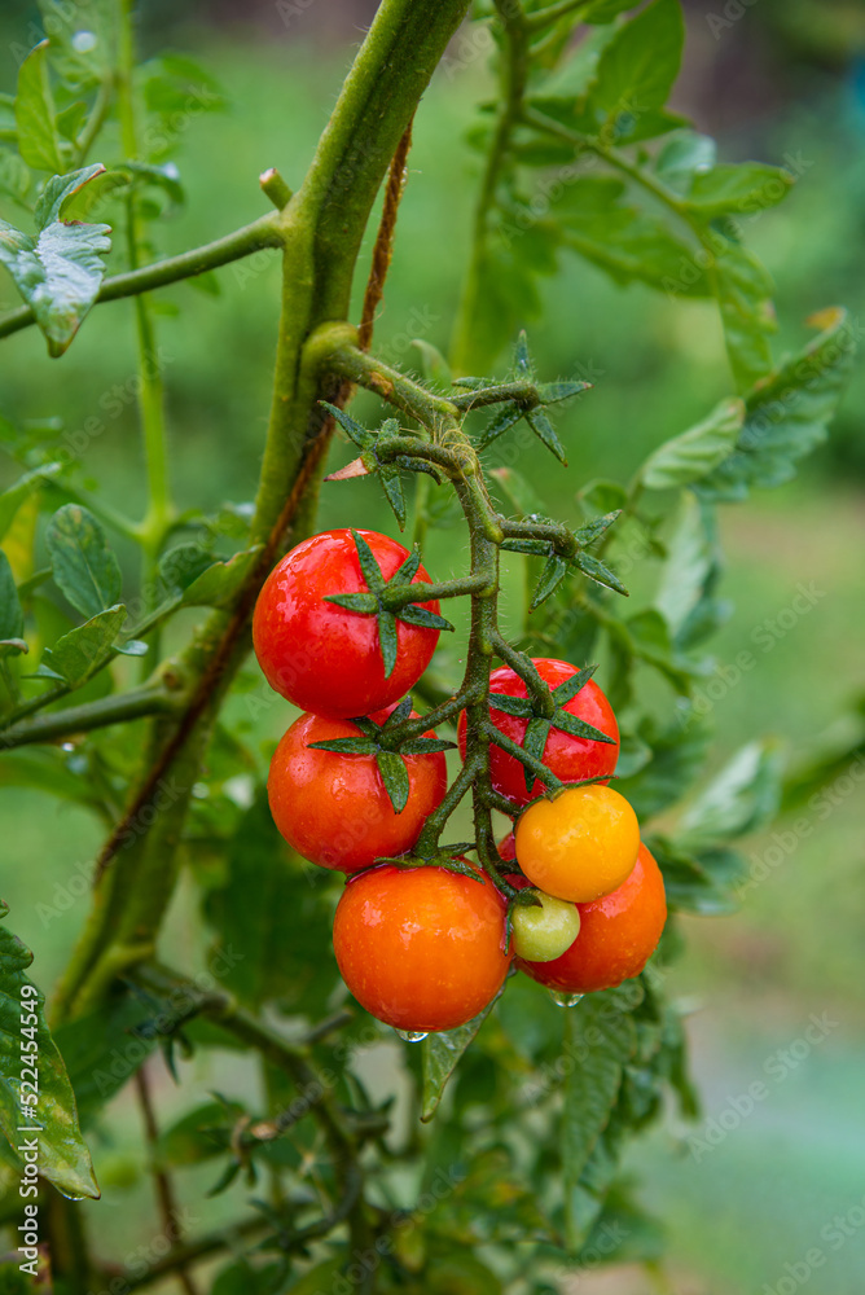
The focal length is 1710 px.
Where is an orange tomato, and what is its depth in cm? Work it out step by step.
Location: (346, 797)
Opposite edges: (268, 776), (426, 819)
Size in the image = √((426 − 268)² + (819 − 776)²) = 164 px
Real size ≈ 3.2 cm
Depth = focal length × real size / size in the image = 1710 × 3.2 / 164 = 33.4 cm
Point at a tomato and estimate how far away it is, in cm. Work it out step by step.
Location: (334, 632)
Opposite edges: (307, 540), (361, 714)
Size in the image = √((361 − 307)² + (714 − 540)²) = 182 px
Real size ≈ 3.4 cm
Depth = focal length × real size / size in the image = 1710 × 3.4 / 182 = 31.9 cm
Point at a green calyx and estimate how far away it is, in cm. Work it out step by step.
Location: (389, 600)
Opposite edges: (352, 530), (395, 664)
Size in the image = √((395 − 352)² + (664 − 530)²) = 141 px
Real size ≈ 2.6 cm
Depth = focal length × real size / size in the image = 1710 × 2.6 / 141 = 31.5 cm
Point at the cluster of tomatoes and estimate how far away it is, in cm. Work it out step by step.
Location: (358, 817)
Opposite edges: (280, 565), (571, 992)
Size in the image = √((571 − 280)² + (992 − 565)²) = 517 px
Real size ≈ 9.8 cm
Depth = focal length × real size / size in the image = 1710 × 9.8 / 517 = 32.4 cm
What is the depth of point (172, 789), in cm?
40.6
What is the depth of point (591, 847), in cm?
31.3
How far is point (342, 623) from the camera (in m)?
0.319
